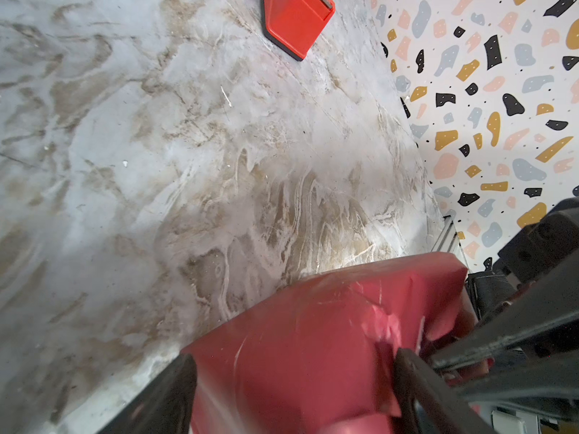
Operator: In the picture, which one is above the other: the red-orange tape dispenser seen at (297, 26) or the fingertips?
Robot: The red-orange tape dispenser seen at (297, 26).
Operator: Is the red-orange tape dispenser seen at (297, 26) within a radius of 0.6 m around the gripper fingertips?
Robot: Yes.
